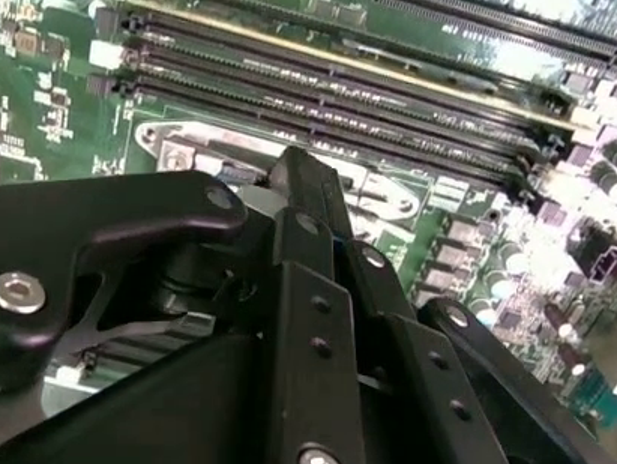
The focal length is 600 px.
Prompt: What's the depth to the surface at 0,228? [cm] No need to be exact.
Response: 8

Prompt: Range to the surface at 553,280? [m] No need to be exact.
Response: 0.24

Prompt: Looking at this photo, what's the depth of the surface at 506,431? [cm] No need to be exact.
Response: 11

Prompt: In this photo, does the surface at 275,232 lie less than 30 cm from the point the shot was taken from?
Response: Yes.

